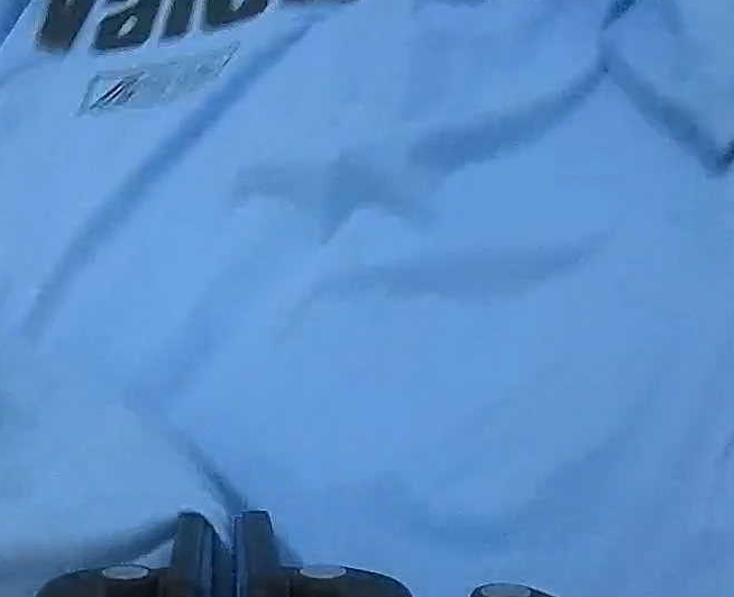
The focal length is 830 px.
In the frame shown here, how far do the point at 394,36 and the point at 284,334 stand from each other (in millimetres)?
119

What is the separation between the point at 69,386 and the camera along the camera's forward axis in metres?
0.28

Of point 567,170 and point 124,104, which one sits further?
point 124,104

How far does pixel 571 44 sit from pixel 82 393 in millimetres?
199

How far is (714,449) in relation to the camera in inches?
8.05

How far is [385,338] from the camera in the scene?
25.0 cm

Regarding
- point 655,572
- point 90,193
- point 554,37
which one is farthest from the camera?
point 90,193

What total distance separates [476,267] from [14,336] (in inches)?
6.96

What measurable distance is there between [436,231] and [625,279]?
57mm

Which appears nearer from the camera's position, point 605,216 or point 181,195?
point 605,216

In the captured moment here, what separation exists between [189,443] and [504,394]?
9.7 centimetres

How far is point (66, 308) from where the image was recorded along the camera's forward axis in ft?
1.00

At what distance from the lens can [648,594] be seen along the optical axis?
193 millimetres

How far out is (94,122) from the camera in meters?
0.34

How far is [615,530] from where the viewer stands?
20.4 centimetres

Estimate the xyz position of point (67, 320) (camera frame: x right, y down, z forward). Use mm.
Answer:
(-110, 8, 302)

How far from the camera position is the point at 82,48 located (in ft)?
1.22

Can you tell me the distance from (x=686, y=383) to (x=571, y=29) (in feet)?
0.41

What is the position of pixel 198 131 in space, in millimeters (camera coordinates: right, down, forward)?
(-63, -64, 319)

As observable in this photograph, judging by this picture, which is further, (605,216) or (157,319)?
(157,319)

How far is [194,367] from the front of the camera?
0.27 metres

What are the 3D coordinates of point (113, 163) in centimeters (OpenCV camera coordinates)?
(-9.9, -5.4, 32.5)

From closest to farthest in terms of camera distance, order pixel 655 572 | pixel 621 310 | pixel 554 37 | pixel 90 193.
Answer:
pixel 655 572, pixel 621 310, pixel 554 37, pixel 90 193
